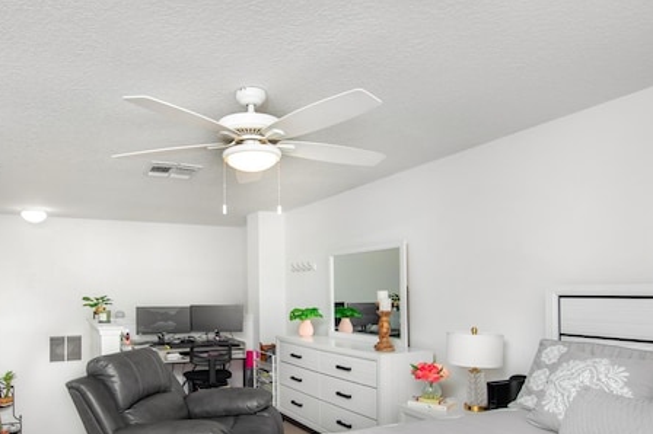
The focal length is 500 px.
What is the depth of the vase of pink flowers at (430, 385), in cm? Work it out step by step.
Edges: (430, 362), (430, 403)
Physical size: about 28.2 cm
Size in pixels = 403 - 362 = 41 px
Distance from the camera = focal length * physical size / size in pixels = 500 * 28.2 / 41 = 343.9 cm
